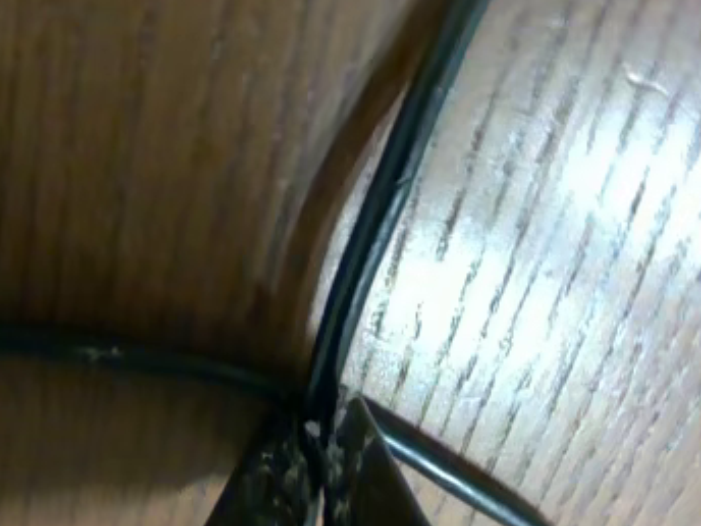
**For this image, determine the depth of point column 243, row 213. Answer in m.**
0.08 m.

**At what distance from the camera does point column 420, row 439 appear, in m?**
0.10 m.

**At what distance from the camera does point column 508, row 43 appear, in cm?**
8 cm.

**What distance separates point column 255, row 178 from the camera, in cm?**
8 cm.

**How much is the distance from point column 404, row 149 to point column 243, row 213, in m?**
0.02 m.

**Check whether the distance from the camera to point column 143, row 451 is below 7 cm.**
No.

